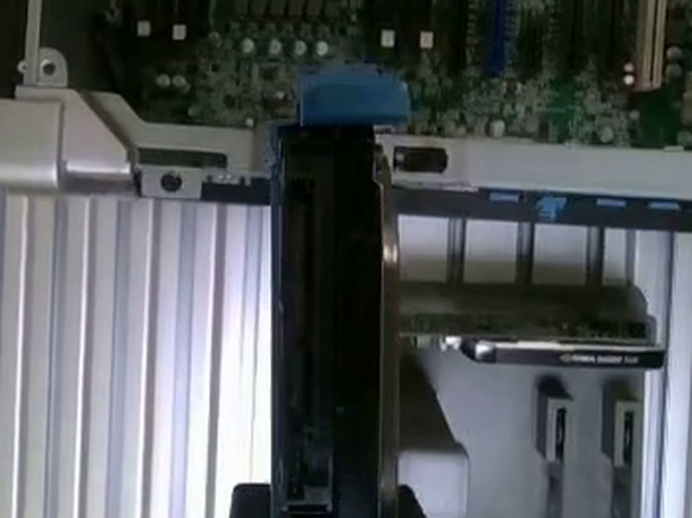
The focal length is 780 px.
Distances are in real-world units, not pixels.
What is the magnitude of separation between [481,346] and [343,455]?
10.79 inches

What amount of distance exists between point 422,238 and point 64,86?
9.35 inches

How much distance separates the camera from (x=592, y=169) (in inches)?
11.41

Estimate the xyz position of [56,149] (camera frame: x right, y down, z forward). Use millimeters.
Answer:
(-112, -42, 290)

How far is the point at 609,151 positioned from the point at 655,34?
177mm

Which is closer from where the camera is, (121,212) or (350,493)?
(350,493)

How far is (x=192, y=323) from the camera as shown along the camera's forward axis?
1.529 feet

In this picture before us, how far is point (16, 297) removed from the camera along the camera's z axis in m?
0.46

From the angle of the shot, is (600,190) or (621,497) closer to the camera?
(600,190)

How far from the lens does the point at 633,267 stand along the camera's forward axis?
466mm

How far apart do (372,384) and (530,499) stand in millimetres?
381

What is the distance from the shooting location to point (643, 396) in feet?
1.53

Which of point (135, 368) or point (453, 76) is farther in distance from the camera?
point (135, 368)

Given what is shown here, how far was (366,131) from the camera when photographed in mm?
125

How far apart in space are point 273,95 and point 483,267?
0.515 ft

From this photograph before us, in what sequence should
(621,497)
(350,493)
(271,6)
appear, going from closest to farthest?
(350,493)
(271,6)
(621,497)

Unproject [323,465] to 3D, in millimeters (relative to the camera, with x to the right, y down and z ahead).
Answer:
(-4, 32, 123)

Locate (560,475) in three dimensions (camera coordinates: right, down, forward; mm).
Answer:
(120, 122, 464)

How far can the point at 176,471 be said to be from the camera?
474 millimetres

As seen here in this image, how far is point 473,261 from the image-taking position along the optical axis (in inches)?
18.27

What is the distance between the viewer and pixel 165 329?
1.529 ft

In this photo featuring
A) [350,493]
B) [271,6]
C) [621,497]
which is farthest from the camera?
[621,497]

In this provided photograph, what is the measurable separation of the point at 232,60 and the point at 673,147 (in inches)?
9.78
